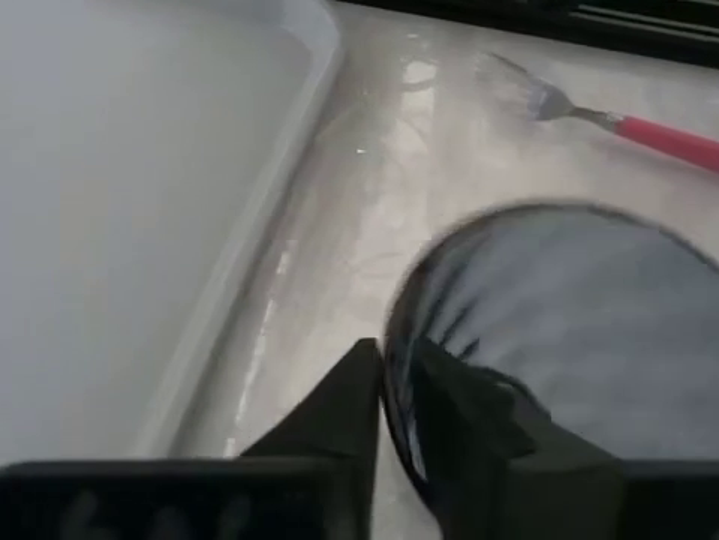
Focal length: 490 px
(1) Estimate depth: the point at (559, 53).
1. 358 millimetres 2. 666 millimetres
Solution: 1. 358 millimetres
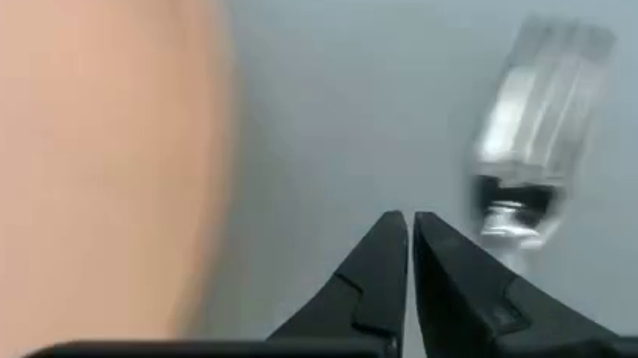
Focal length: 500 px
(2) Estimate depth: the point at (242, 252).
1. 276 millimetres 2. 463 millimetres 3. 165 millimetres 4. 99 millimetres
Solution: 3. 165 millimetres
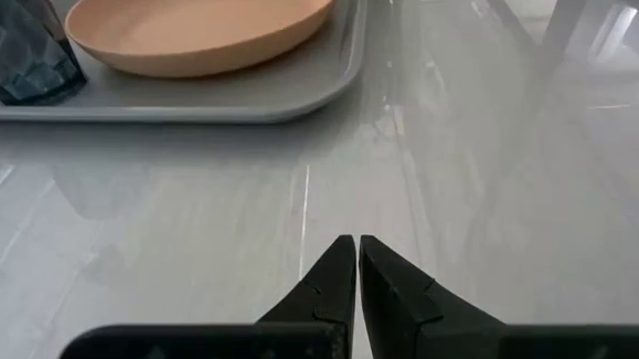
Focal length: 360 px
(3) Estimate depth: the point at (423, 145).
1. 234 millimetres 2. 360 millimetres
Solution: 1. 234 millimetres
